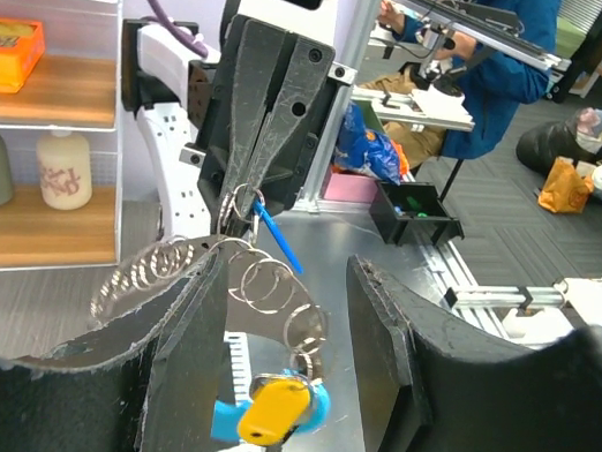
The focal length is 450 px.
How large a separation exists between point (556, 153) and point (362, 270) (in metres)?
3.492

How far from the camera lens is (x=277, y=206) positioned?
0.274 m

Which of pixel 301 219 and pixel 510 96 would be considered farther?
pixel 510 96

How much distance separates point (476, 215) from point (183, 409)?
109.97 inches

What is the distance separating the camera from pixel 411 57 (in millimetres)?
909

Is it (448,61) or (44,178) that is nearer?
(44,178)

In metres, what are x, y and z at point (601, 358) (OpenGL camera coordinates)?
(0.023, -0.010, -0.035)

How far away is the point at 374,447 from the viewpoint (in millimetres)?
108

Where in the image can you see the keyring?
(266, 278)

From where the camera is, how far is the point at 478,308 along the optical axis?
830 mm

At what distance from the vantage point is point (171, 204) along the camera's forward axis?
1.869 ft

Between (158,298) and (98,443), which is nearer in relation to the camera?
(98,443)

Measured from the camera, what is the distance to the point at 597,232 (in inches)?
113.38

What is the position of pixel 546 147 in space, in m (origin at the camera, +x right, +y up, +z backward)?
(1.744, 0.563, -3.186)

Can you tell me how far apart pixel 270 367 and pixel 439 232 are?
460mm

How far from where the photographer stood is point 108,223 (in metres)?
0.758

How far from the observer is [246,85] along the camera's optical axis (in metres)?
0.237

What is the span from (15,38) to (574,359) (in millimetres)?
715
